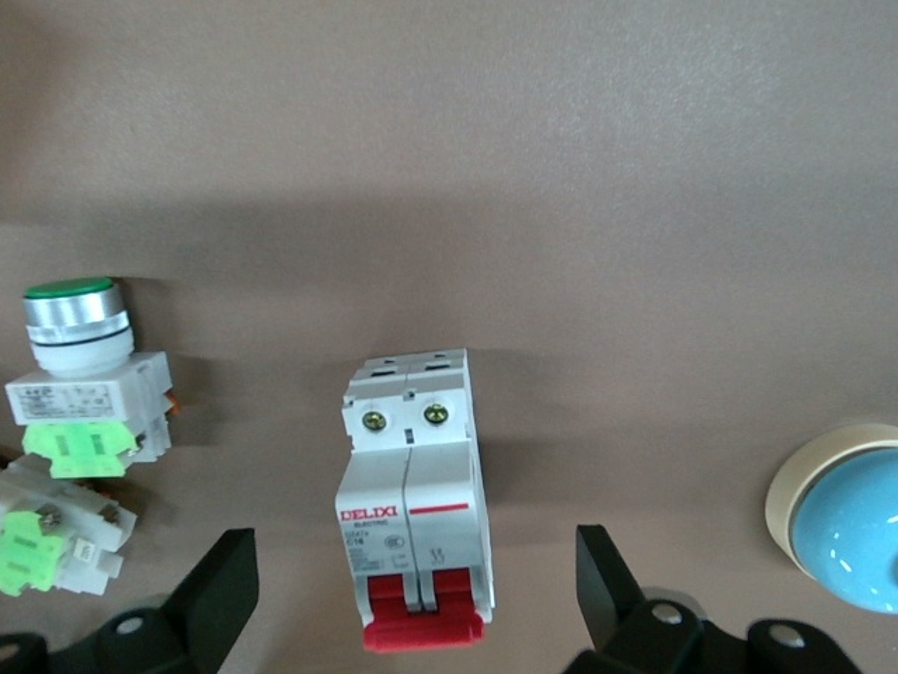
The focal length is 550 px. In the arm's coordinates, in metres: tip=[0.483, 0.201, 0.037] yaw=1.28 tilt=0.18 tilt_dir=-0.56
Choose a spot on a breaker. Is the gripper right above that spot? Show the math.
Breaker: at (414, 500)
Spot straight below the gripper: (416, 536)
Gap right in the picture ~ 0.002 m
Gap up in the picture ~ 0.026 m
Picture right, in the arm's axes = (cos(yaw), sin(yaw)) = (cos(1.28), sin(1.28)) = (0.287, 0.958)
Picture up, in the arm's axes = (-sin(yaw), cos(yaw)) = (-0.958, 0.287)
Move = gap right * picture right + gap up * picture up = 0.002 * (0.287, 0.958) + 0.026 * (-0.958, 0.287) = (-0.024, 0.009) m
Target = tip + move = (0.483, 0.201) + (-0.024, 0.009) = (0.459, 0.210) m
Length of the move = sqrt((-0.024)**2 + 0.009**2) = 0.026 m
Lined up (within 0.02 m)? 0.026 >= 0.02, so no
